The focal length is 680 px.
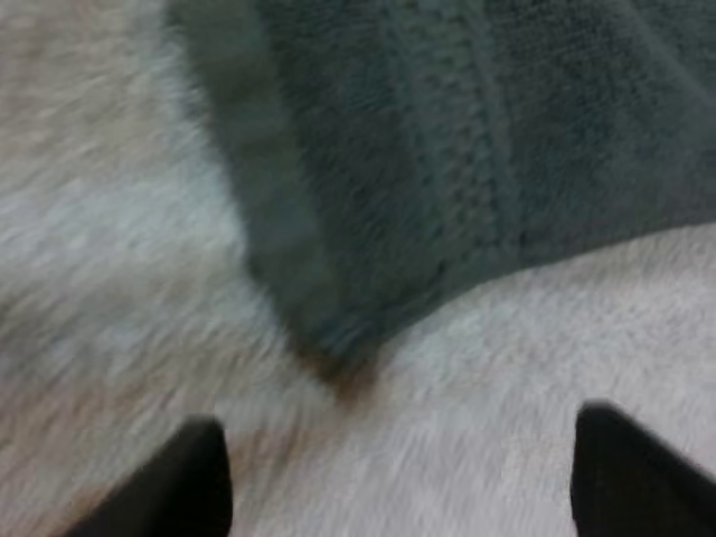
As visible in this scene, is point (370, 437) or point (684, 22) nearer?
point (370, 437)

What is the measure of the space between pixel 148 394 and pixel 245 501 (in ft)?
0.12

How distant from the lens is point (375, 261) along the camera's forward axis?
0.17 m

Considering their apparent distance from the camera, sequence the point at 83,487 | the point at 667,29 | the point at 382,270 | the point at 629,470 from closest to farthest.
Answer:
the point at 629,470, the point at 83,487, the point at 382,270, the point at 667,29

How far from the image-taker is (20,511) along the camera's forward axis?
0.468ft

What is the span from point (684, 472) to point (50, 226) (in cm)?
12.5

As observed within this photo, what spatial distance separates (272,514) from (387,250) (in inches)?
2.79

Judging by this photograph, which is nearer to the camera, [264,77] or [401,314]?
[264,77]

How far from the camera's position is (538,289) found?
198 millimetres

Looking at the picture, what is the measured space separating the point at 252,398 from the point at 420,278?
0.171 feet

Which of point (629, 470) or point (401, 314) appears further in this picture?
point (401, 314)

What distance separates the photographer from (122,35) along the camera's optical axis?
146 mm

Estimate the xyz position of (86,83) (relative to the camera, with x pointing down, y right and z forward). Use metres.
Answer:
(-0.041, -0.060, 0.144)

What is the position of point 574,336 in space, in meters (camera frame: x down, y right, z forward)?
(0.017, 0.061, 0.206)

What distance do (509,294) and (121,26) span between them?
119 mm

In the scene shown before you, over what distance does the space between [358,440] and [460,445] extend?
1.26 inches

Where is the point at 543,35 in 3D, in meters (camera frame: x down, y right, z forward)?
(-0.066, 0.046, 0.184)

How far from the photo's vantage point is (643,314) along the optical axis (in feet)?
0.71

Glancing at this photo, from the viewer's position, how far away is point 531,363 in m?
0.20

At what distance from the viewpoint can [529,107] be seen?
0.607 ft

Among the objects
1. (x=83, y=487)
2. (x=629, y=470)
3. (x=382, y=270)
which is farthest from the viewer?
(x=382, y=270)

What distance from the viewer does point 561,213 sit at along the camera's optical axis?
0.635ft

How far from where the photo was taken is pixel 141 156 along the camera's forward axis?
149 mm
